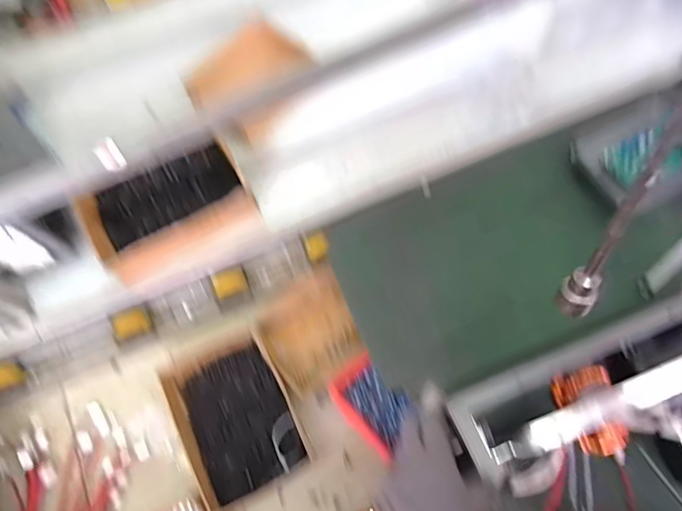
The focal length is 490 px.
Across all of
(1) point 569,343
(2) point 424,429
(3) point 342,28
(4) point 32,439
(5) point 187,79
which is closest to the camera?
(2) point 424,429

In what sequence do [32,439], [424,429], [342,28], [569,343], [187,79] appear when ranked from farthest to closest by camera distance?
[342,28] > [187,79] > [32,439] > [569,343] > [424,429]

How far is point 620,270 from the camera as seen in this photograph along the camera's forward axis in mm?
626

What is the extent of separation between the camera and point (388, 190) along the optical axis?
73.2 cm

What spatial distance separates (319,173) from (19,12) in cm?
62.3

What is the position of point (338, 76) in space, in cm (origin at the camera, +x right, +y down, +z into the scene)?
(-0.1, -32.1, 92.2)

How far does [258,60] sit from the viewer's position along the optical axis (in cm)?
83.4

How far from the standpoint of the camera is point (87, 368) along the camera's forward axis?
2.463ft

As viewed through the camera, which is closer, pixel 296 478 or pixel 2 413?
pixel 296 478

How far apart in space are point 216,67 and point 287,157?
0.619 ft

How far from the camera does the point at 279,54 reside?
2.732 ft

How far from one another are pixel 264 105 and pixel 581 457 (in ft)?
2.366

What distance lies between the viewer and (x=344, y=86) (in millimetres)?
899

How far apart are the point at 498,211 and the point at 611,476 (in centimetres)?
37.3

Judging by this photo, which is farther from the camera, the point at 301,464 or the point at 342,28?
the point at 342,28

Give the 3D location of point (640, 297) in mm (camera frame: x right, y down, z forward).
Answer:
(397, 56, 617)

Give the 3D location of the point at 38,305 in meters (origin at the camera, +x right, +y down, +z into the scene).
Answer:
(-0.422, 0.074, 0.712)

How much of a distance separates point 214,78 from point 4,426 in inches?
23.93

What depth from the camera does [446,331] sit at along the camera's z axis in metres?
0.684

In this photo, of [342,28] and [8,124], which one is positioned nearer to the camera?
[8,124]

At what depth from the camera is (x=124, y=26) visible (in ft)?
3.111

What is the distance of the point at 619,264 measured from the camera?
625mm

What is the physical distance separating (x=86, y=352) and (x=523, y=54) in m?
0.885
